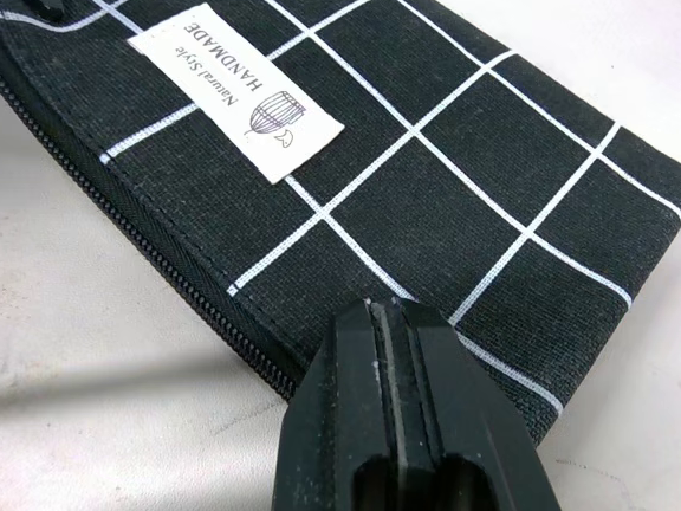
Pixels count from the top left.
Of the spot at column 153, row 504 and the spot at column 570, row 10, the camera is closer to the spot at column 153, row 504.
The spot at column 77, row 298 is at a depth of 11 cm.
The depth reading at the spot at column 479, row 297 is 10 cm.
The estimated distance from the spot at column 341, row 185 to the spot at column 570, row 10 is 15 cm.
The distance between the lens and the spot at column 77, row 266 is 11 cm.
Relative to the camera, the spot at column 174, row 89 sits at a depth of 12 cm.
